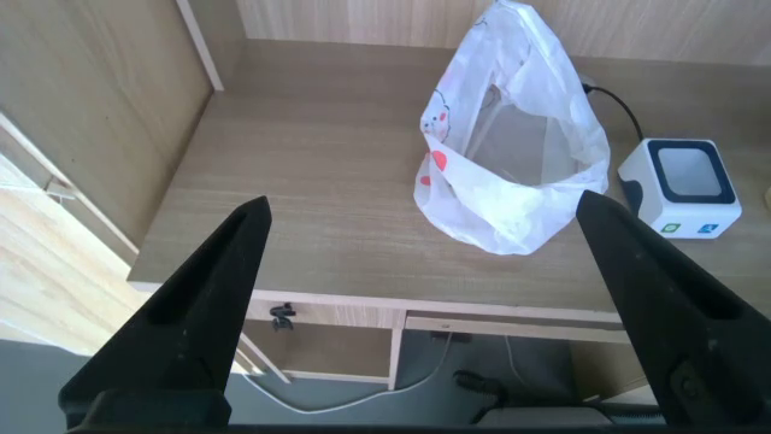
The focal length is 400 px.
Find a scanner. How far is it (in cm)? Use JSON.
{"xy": [681, 181], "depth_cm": 46.0}
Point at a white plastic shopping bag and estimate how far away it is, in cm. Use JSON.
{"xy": [512, 133], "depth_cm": 57.0}
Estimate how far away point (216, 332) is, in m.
0.090
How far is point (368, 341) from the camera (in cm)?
99.3
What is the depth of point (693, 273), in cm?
8.6
